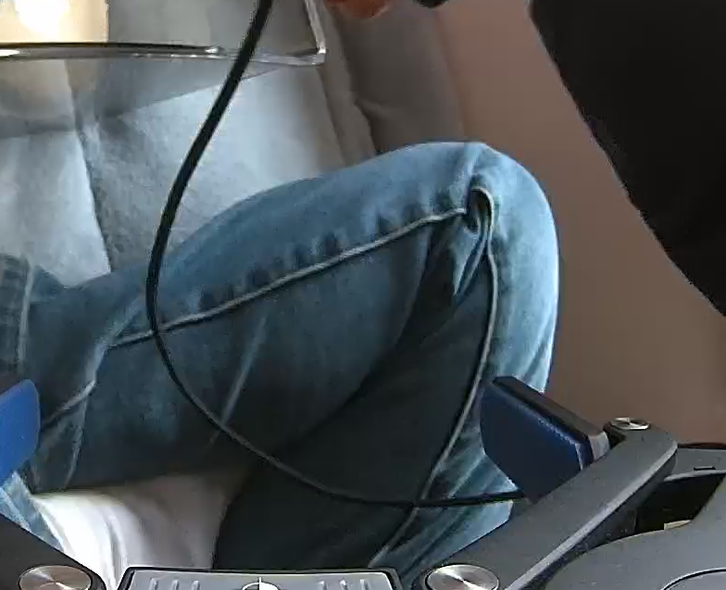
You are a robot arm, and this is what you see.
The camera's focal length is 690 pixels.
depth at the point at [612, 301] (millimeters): 622
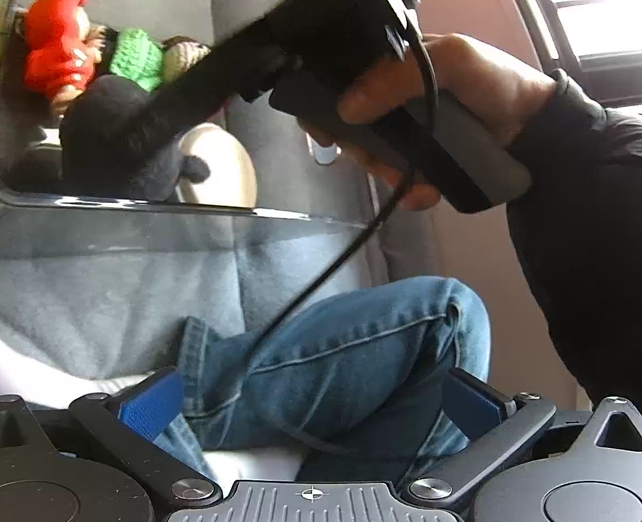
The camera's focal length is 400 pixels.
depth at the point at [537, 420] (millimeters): 81
